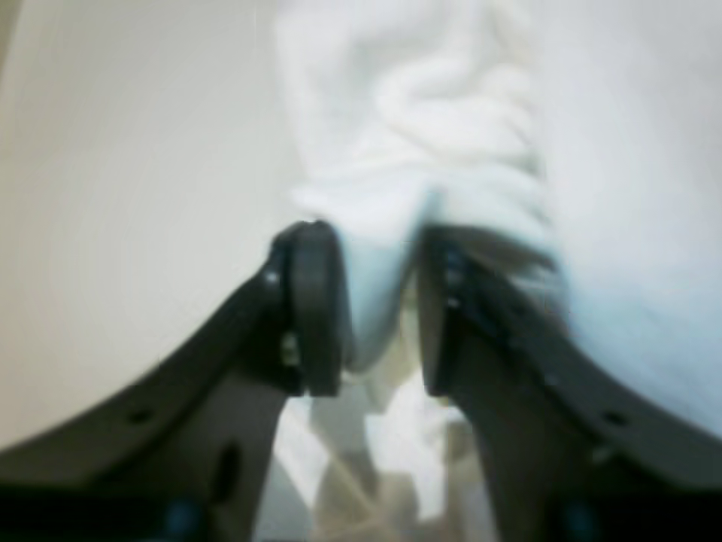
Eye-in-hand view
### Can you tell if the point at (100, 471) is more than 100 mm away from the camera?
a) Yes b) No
b

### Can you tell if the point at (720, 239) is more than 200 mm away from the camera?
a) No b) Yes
a

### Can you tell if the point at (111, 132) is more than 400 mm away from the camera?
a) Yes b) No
b

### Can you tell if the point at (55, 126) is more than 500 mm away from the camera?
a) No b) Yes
a

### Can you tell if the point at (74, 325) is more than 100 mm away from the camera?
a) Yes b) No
a

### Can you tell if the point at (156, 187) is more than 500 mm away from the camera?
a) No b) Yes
a

